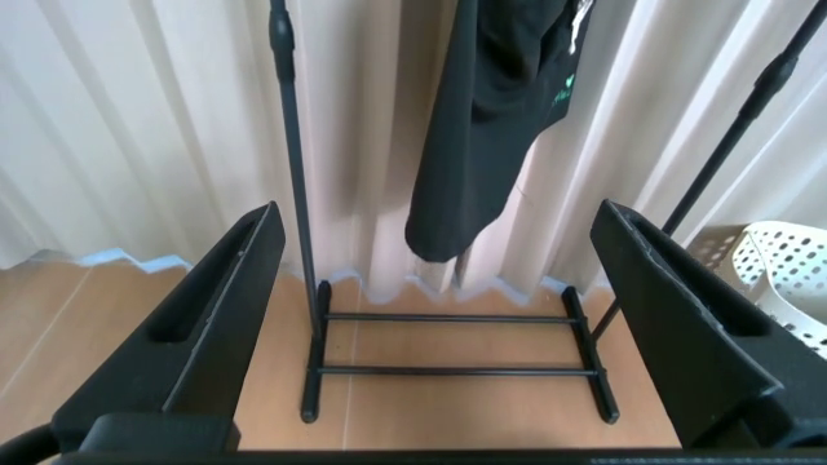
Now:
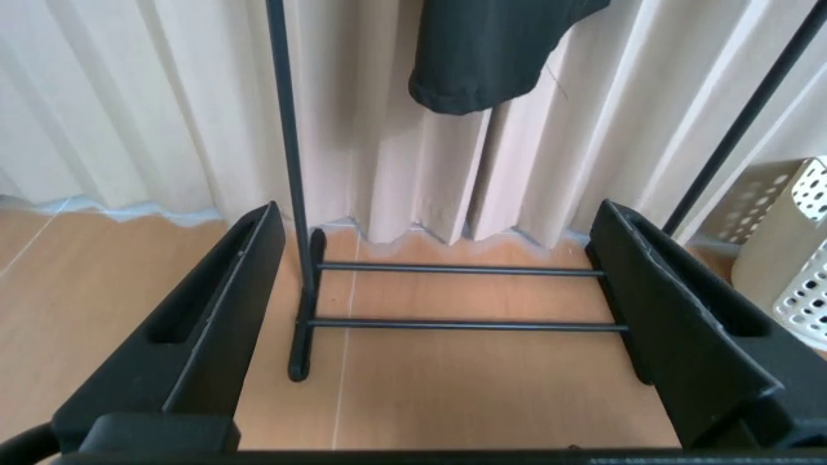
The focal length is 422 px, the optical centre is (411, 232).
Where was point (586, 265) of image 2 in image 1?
[561, 312]
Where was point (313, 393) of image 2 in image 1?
[322, 434]
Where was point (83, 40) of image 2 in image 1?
[128, 138]
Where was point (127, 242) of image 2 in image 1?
[156, 293]
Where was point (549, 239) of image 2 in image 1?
[529, 287]
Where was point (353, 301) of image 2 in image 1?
[355, 349]
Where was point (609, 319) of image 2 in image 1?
[579, 365]
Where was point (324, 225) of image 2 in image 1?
[330, 277]
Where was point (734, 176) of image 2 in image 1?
[689, 239]
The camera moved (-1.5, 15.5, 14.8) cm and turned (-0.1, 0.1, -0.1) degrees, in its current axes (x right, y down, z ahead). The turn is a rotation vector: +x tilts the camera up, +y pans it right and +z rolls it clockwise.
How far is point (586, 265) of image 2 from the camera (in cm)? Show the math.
In image 1: (561, 312)
Lens distortion: small
Without the rotation = (561, 312) rotated by (0.1, -0.1, 0.1) degrees = (560, 311)
Parallax in y = 311 - 265 = 46 px
Pixels from centre = 311 - 232 = 79 px
Depth = (focal length · move down - pixels from centre · move ahead) / parallax = (422 · 15.5 - 79 · 14.8) / 46 = (6541 - 1169.2) / 46 = 5371.8 / 46 = 116.8 cm
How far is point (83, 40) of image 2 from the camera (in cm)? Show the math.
In image 1: (128, 138)
Lens distortion: small
Without the rotation = (128, 138) rotated by (0.1, -0.1, 0.1) degrees = (127, 137)
Parallax in y = 137 - 40 = 97 px
Pixels from centre = 137 - 232 = -95 px
Depth = (focal length · move down - pixels from centre · move ahead) / parallax = (422 · 15.5 - (-95) · 14.8) / 97 = (6541 - (-1406)) / 97 = 7947 / 97 = 81.9 cm
